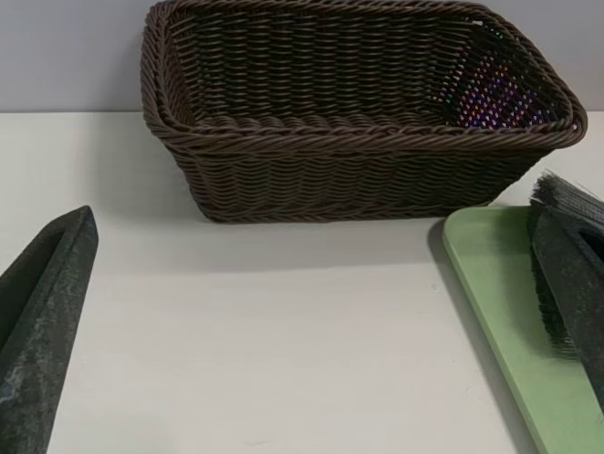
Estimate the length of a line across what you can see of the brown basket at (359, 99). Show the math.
Physical size ≈ 29.2 cm
Edge pixels: (143, 109), (584, 109)
Size in pixels = 584 − 143 = 441 px
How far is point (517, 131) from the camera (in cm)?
37.7
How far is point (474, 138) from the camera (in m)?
0.366
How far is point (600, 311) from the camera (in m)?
0.097
